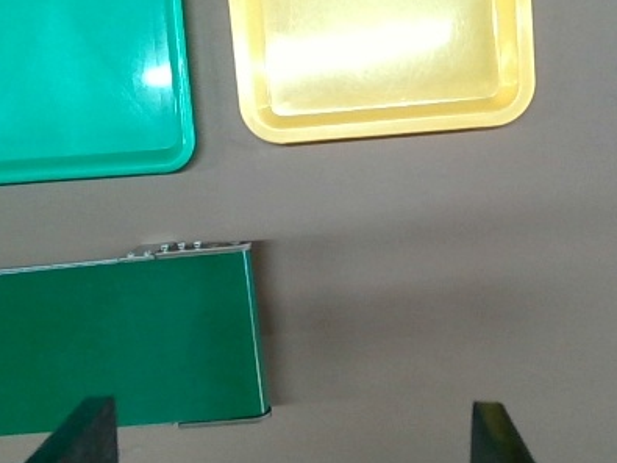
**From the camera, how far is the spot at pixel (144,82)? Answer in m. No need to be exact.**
0.57 metres

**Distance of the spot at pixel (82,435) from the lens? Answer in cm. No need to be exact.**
13 centimetres

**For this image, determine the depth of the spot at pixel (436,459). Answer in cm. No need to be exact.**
62 centimetres

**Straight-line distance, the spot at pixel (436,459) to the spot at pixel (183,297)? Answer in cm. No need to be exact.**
30 centimetres

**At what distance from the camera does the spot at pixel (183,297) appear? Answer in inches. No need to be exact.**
21 inches

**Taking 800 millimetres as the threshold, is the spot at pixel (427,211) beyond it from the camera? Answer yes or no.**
No

